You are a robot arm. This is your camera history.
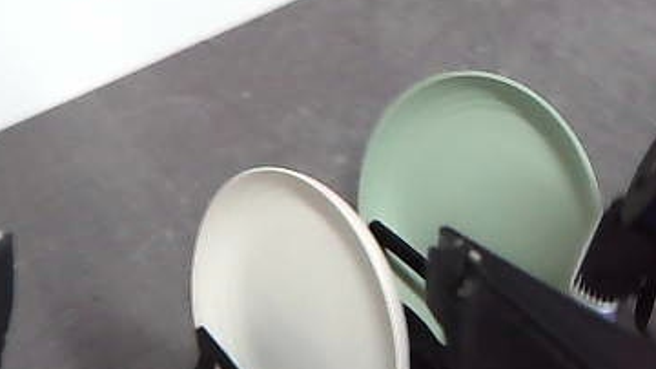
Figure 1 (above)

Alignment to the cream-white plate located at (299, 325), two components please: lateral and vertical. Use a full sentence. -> Lining up the fingers on the cream-white plate located at (299, 325) means moving them 50 mm to the right and 262 mm down.
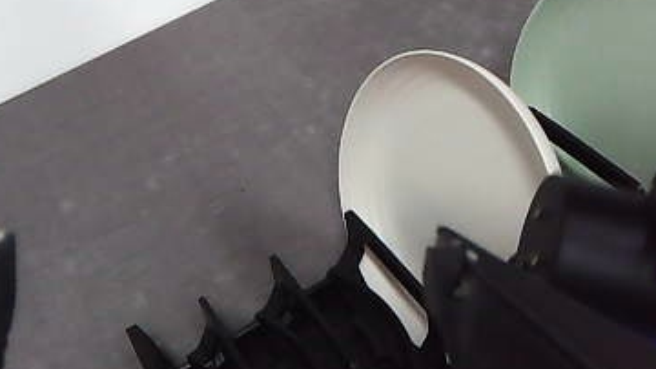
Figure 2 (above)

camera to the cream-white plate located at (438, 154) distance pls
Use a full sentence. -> The cream-white plate located at (438, 154) lies at roughly 545 mm from the camera.
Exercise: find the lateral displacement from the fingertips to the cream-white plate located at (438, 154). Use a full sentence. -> In the left-right direction, the cream-white plate located at (438, 154) is displaced from the claw by 141 mm to the right.
